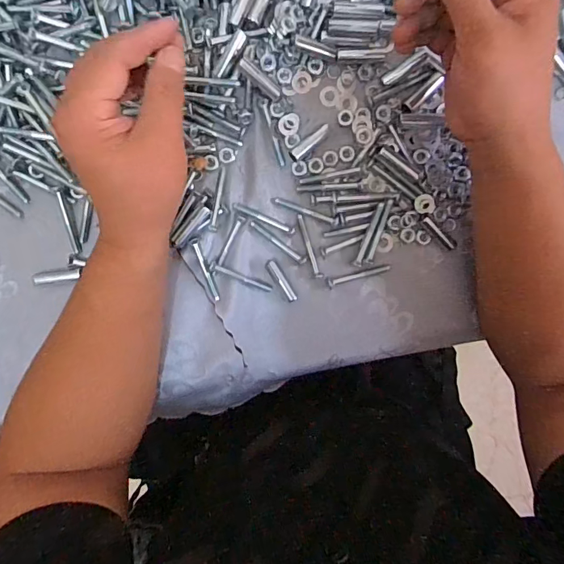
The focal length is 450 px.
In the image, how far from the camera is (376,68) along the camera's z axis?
0.370 metres

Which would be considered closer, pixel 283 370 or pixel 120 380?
pixel 120 380

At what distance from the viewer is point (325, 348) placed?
0.394 m

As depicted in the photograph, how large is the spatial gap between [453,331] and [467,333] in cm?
1.3

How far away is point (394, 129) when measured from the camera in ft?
1.212

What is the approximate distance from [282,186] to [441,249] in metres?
0.147

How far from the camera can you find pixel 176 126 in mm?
275

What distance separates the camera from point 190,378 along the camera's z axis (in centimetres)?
39.3

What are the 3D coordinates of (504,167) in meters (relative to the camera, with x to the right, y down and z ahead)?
(0.150, -0.077, 0.301)

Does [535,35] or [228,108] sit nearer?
[535,35]

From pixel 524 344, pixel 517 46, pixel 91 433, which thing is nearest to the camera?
pixel 517 46

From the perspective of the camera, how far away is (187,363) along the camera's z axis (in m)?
0.389

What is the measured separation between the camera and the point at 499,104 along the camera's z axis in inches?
10.72

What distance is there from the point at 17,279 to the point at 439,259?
36.3cm

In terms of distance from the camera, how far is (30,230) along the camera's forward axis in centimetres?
37.6

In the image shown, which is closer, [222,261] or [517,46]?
[517,46]

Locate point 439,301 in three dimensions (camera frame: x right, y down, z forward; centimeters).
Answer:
(14.0, 1.7, 39.7)

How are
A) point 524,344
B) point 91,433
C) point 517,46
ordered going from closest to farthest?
point 517,46
point 91,433
point 524,344

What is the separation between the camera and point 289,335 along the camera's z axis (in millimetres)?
391

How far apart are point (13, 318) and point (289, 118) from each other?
0.288 meters

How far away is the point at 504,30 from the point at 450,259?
183 millimetres

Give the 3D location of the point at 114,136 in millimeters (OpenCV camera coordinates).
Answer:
(-96, -83, 256)

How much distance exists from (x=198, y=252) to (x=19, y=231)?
0.152 metres
